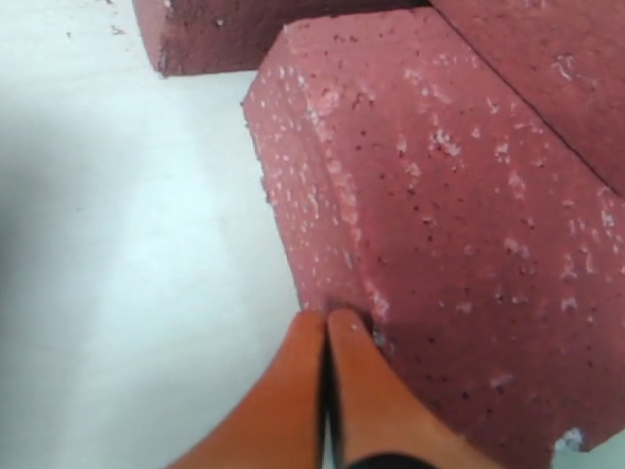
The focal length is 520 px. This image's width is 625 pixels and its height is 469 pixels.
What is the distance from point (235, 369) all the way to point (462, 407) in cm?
6.6

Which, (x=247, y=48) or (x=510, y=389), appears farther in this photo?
(x=247, y=48)

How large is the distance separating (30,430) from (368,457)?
10.2 cm

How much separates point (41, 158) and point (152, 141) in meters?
0.03

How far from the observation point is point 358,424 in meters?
0.07

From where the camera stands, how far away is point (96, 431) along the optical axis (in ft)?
0.45

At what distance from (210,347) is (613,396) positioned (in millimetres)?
103

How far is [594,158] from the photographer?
13.9 centimetres

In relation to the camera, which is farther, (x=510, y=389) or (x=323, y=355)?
(x=510, y=389)

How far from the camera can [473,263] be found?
122mm

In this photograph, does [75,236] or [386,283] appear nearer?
[386,283]

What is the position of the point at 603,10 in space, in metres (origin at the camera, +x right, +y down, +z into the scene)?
(0.062, -0.047, 0.109)

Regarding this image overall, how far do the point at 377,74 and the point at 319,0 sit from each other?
0.03 metres

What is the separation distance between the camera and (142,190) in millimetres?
150

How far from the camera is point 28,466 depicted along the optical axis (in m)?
0.13

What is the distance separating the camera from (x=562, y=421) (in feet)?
0.40

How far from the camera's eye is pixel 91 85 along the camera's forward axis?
0.492 ft

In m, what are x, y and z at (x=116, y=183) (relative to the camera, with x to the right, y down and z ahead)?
(-0.055, -0.014, 0.148)

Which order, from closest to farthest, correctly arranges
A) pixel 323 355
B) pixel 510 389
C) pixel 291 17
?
pixel 323 355, pixel 510 389, pixel 291 17

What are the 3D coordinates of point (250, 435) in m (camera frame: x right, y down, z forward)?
(-0.008, 0.027, 0.072)

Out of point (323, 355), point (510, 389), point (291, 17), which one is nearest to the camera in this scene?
point (323, 355)

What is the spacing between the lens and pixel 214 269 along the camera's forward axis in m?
0.15

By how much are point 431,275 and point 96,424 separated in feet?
0.30
